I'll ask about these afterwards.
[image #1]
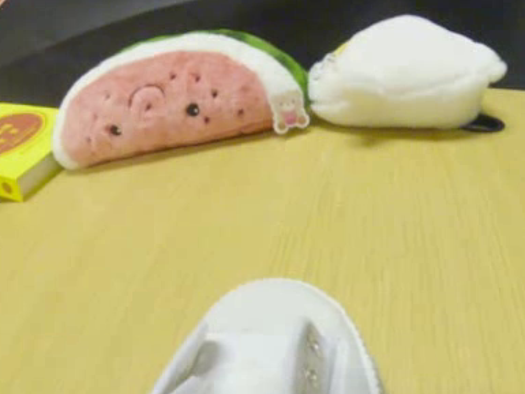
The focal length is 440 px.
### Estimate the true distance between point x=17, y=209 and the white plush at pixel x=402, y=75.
About 46.6 centimetres.

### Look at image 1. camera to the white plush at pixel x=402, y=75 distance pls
Roughly 37.7 centimetres from the viewpoint.

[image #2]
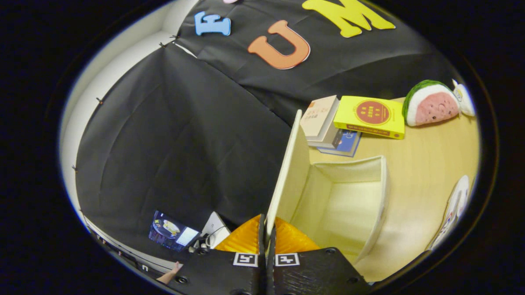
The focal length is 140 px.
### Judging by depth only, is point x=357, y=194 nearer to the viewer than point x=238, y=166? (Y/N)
Y

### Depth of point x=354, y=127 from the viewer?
Roughly 43.1 centimetres from the viewpoint.

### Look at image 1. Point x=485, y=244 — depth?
Roughly 24.2 centimetres.

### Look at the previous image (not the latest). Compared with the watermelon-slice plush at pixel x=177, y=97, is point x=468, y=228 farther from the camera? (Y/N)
N

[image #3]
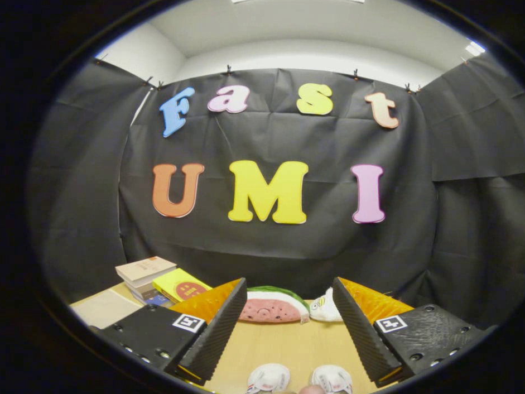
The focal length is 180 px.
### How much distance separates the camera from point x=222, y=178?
82.3 centimetres or so.

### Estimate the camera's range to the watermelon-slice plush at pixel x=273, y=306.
It's about 45.6 centimetres away.

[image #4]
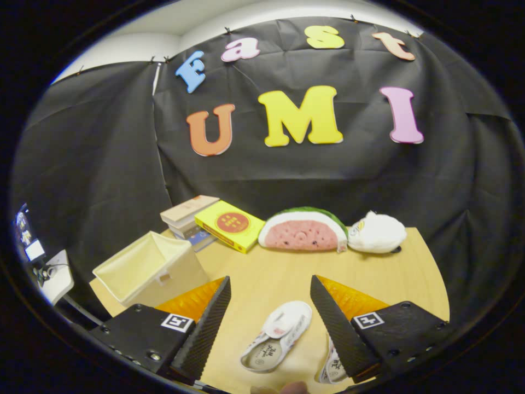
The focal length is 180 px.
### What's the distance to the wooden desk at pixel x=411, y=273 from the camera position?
About 30.7 centimetres.

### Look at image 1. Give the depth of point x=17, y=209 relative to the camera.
Somewhere near 49.7 centimetres.

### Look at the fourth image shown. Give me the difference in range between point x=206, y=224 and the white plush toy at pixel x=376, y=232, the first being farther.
Around 20.7 centimetres deeper.

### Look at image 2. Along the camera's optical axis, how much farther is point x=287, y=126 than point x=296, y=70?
Close to 39.4 centimetres.

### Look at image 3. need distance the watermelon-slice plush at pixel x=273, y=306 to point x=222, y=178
Looks like 64.0 centimetres.

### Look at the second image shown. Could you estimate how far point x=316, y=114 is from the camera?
Point x=316, y=114 sits about 61.7 centimetres away.

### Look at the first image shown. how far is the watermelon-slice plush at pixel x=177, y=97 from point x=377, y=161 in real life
Looks like 21.7 centimetres.

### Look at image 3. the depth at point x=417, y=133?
Approximately 65.6 centimetres.

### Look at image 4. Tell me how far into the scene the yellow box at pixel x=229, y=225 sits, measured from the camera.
Roughly 64.2 centimetres from the viewpoint.

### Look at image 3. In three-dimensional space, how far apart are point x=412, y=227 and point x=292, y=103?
About 94.8 centimetres, straight-line.

